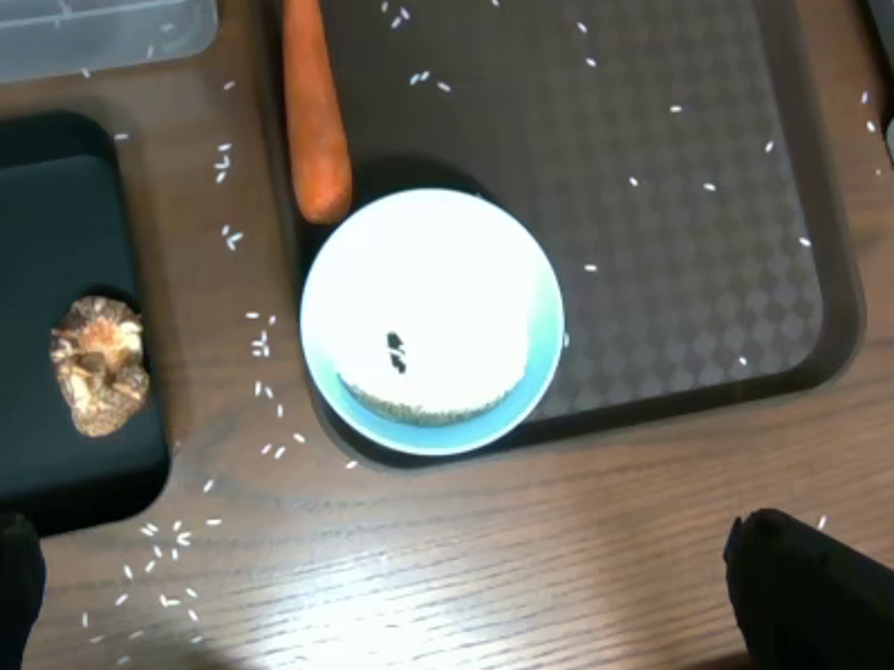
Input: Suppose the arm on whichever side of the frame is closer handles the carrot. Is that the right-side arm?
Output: No.
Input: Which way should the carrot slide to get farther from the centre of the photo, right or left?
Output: Left.
